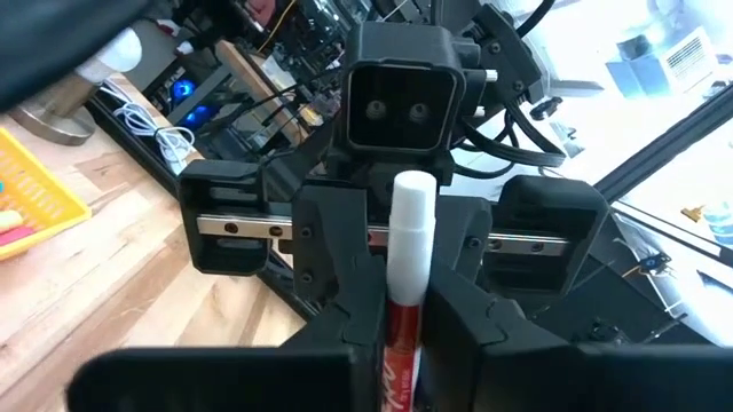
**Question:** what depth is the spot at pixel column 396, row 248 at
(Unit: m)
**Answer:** approx. 0.082 meters

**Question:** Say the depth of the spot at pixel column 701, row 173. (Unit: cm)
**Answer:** approx. 278.9 centimeters

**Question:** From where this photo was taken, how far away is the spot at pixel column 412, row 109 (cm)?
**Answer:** approx. 16.5 centimeters

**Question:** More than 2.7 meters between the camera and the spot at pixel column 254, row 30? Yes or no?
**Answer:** yes

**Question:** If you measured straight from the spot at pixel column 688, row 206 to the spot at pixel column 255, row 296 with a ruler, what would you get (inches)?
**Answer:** approx. 144.3 inches

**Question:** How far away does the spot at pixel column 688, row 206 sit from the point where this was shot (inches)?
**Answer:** approx. 117.0 inches

